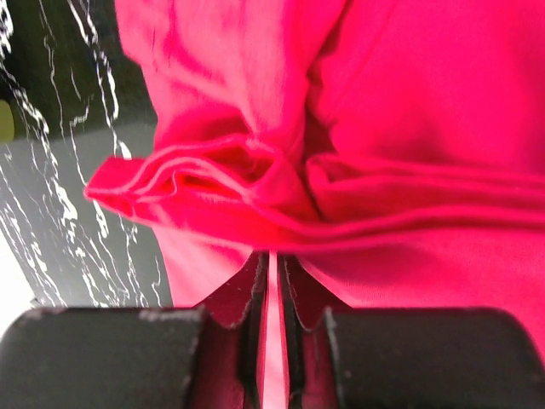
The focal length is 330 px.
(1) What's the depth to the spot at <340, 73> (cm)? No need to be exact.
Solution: About 10 cm from the camera.
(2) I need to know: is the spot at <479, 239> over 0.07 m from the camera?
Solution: yes
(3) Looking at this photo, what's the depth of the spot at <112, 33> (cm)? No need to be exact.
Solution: I'd say 17 cm.
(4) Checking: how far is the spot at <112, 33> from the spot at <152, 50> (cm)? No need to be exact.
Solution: 7 cm or so.
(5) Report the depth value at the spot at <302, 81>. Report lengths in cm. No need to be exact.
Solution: Its depth is about 10 cm.
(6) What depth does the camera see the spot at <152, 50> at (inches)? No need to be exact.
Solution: Somewhere near 5 in.
